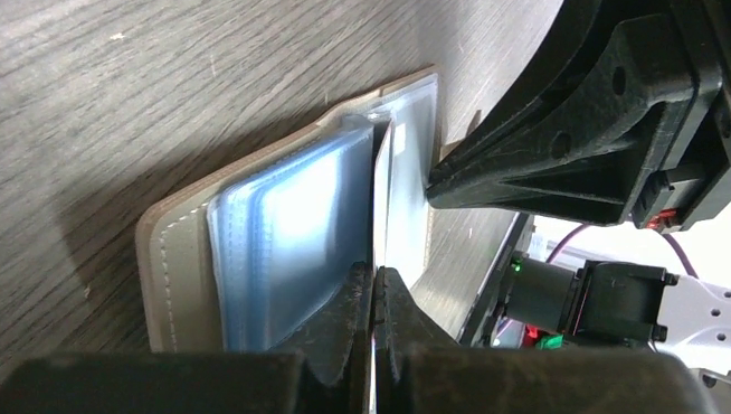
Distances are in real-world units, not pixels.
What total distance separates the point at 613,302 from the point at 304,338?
1.257ft

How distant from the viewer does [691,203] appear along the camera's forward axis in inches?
6.27

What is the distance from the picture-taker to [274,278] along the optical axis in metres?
0.12

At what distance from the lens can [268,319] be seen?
0.12m

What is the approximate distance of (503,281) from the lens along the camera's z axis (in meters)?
0.44

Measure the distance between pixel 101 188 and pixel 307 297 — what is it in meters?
0.07

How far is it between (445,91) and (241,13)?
134 mm

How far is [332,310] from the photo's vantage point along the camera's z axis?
0.335ft

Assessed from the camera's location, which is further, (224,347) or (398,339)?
(224,347)

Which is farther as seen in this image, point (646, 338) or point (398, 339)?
point (646, 338)

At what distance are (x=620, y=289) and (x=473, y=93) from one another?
24.7cm

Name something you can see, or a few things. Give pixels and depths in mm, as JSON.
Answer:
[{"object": "card holder", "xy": [172, 261], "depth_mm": 99}]

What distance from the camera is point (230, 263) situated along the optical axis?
111 mm

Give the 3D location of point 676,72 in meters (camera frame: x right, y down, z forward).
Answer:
(0.070, -0.030, 0.105)

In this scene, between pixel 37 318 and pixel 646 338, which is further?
pixel 646 338

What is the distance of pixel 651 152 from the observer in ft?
0.43

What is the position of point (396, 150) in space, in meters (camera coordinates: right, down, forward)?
(0.011, -0.020, 0.172)

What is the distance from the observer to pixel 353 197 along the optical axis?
148 mm
